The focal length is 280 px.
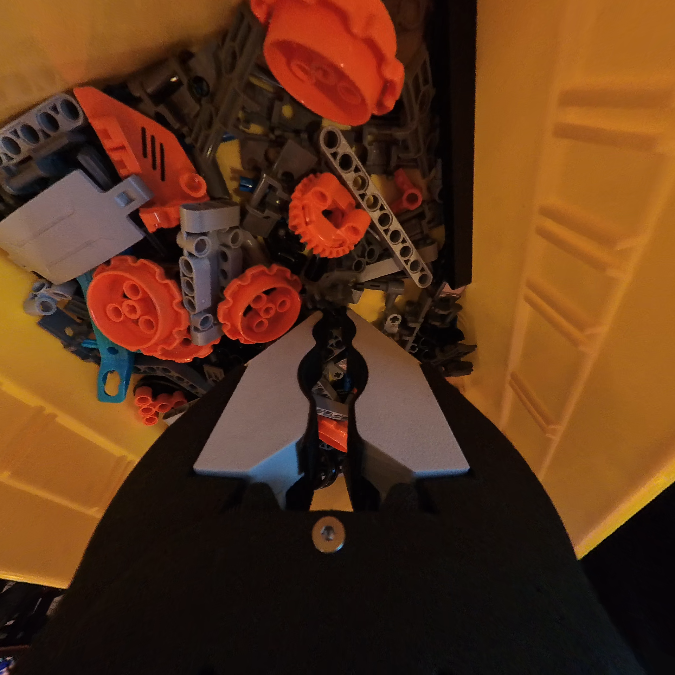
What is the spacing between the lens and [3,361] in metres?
0.11

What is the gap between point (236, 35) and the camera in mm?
73

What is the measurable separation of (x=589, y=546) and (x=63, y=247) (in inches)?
8.90

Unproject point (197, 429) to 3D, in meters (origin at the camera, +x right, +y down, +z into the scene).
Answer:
(-0.037, 0.024, 0.074)

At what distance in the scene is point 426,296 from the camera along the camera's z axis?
0.14 m

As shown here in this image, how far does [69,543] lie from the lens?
120 mm

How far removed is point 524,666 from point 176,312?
0.422 ft

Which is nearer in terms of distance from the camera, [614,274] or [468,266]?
[614,274]

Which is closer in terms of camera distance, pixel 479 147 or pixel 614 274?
pixel 614 274

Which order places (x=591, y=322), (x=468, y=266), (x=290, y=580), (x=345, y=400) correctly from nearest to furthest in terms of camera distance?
1. (x=290, y=580)
2. (x=591, y=322)
3. (x=468, y=266)
4. (x=345, y=400)

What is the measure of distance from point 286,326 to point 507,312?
9.4 centimetres

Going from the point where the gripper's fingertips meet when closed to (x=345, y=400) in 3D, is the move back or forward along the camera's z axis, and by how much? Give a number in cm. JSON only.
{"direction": "forward", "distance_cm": 2.7}

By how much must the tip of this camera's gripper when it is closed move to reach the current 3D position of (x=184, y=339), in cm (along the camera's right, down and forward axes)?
(-7.6, 1.5, -1.2)

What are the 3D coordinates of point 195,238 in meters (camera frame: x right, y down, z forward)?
(-0.047, -0.033, 0.095)

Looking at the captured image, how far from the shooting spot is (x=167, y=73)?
80 mm

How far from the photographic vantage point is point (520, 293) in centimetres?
9.5

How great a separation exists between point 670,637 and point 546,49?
1.488ft

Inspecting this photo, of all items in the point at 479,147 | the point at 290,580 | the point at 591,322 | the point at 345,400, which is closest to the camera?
the point at 290,580

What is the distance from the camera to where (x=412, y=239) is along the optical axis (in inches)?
4.99

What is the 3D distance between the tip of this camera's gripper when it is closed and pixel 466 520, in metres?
0.11

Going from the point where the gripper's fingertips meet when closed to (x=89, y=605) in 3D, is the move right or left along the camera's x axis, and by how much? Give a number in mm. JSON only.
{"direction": "left", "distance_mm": 39}

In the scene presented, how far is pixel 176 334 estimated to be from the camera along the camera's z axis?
4.49 inches

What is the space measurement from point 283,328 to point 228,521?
0.09 m

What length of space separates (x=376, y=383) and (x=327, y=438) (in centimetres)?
12.1

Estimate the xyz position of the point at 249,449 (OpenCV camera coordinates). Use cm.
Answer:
(-2.1, 2.7, 6.9)

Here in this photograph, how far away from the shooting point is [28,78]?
0.235 ft

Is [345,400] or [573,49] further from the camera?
[345,400]
